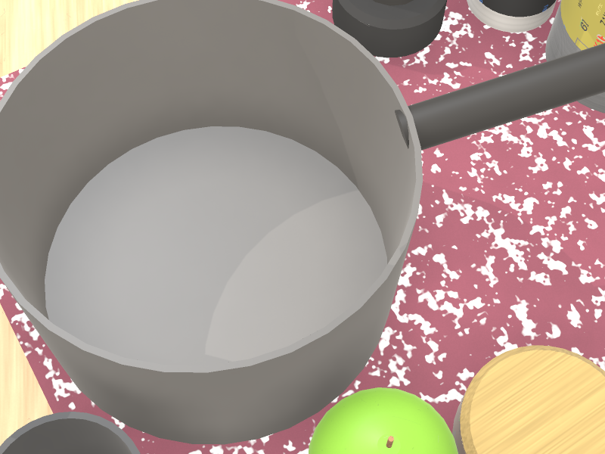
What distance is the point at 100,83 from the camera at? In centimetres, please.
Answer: Approx. 51 cm.
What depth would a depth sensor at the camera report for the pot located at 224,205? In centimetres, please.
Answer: Approx. 55 cm.
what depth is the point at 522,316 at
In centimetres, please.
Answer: Approx. 53 cm.
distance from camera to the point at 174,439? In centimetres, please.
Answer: Approx. 49 cm.
